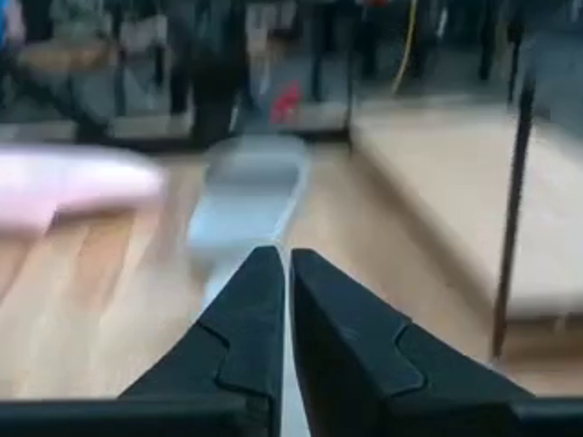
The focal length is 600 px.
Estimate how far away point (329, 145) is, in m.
0.778
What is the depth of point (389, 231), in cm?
54.1
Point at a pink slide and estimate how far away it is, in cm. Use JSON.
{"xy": [4, 184], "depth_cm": 54.0}
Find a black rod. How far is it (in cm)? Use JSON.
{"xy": [509, 229], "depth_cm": 33.2}
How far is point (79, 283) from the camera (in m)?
0.479
